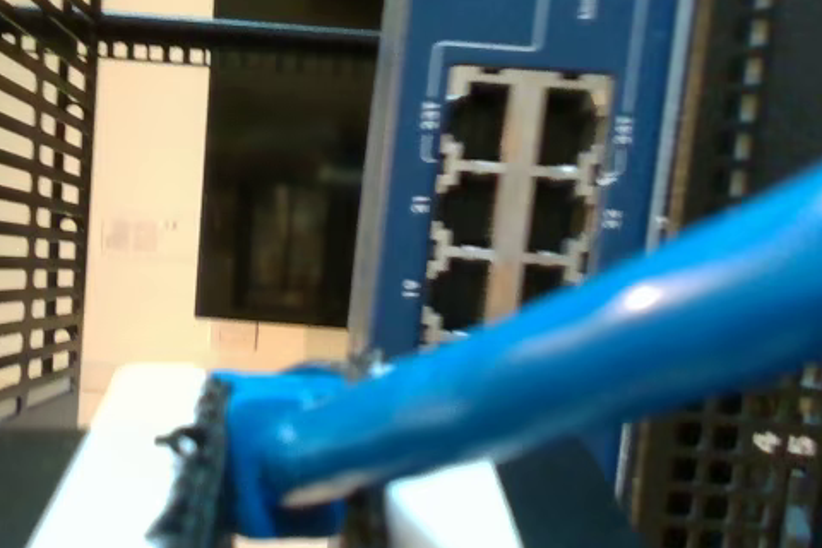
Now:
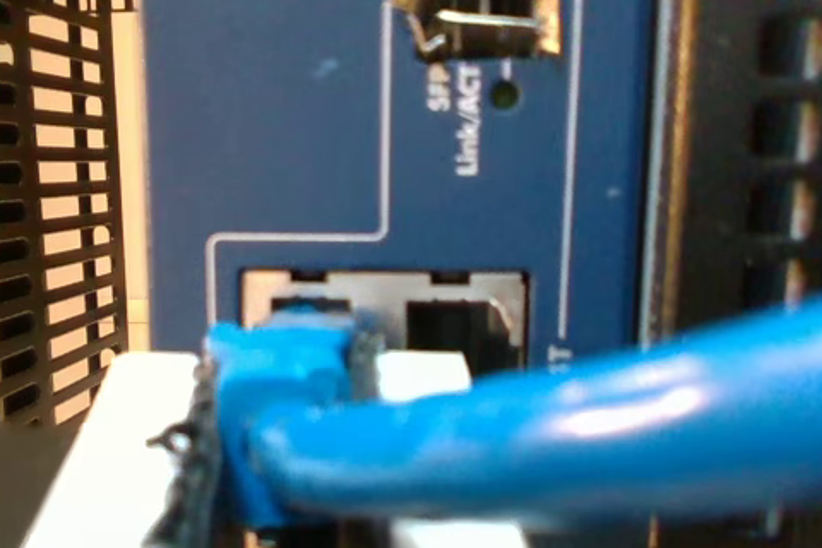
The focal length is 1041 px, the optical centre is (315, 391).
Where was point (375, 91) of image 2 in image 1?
out of view
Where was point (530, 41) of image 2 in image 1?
out of view
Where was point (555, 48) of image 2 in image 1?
out of view
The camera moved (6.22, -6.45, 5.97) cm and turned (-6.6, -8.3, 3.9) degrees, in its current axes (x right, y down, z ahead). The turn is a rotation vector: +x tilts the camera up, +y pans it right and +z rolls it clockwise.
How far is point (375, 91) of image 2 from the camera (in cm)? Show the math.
In image 1: out of view, so can't triangulate
Depth ≈ 9.6 cm
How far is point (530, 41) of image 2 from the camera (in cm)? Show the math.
In image 1: out of view, so can't triangulate
Depth ≈ 9.3 cm
